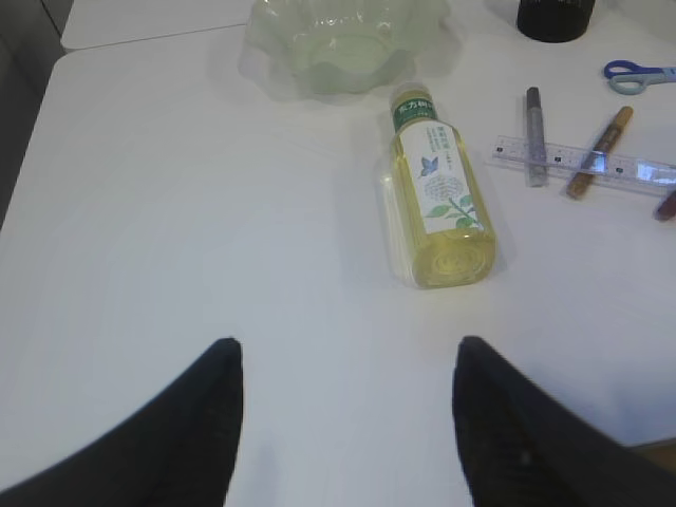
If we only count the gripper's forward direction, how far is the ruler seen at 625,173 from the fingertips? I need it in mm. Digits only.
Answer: 346
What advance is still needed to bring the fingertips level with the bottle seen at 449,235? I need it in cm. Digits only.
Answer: 24.2
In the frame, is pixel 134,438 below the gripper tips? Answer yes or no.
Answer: yes
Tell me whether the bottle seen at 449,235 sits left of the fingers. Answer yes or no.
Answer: no
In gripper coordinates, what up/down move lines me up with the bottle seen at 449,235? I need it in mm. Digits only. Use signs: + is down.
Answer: 58
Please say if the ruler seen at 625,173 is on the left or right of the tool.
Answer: right
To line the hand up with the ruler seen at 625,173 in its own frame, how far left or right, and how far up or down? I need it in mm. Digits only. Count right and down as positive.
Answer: 246, 41
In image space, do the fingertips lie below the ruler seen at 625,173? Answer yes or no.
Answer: yes
